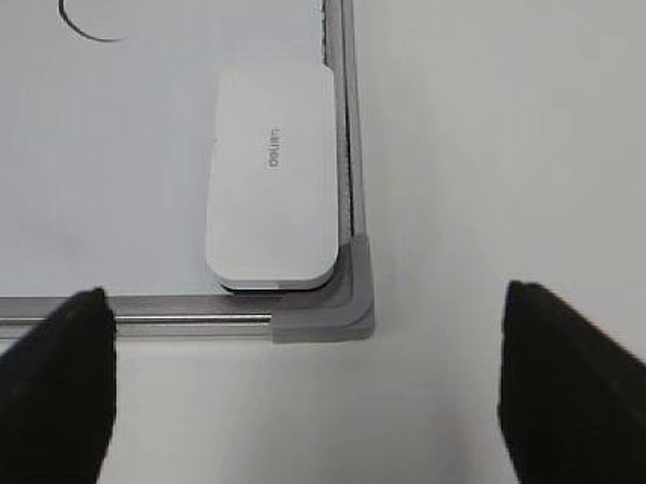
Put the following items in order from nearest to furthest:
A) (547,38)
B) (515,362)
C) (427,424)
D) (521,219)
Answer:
1. (515,362)
2. (427,424)
3. (521,219)
4. (547,38)

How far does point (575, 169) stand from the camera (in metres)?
0.391

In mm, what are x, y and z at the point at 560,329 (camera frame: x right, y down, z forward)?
(32, 12, 103)

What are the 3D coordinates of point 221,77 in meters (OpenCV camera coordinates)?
(-0.056, -0.090, 0.401)

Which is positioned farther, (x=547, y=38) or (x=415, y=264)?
(x=547, y=38)

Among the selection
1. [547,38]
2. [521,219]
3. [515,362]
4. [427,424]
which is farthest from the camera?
[547,38]

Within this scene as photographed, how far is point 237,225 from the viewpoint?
0.350 metres

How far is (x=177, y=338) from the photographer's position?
1.132 ft

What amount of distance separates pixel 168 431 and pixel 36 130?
18.5 cm

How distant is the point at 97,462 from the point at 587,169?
0.335 m

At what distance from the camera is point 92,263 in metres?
0.359

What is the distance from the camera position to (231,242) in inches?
13.60

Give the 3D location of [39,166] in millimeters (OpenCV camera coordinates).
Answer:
(-149, -40, 388)

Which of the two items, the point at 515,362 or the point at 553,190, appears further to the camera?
the point at 553,190

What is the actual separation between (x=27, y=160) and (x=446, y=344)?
23.5 cm

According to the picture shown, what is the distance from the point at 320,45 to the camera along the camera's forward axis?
0.429 m

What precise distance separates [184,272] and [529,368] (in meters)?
0.264

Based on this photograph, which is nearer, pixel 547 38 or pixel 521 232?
pixel 521 232

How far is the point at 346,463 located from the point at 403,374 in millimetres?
46

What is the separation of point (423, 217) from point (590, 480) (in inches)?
11.34

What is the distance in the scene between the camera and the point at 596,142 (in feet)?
1.314

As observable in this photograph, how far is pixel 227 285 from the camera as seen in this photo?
1.103ft

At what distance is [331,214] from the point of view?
0.351 meters
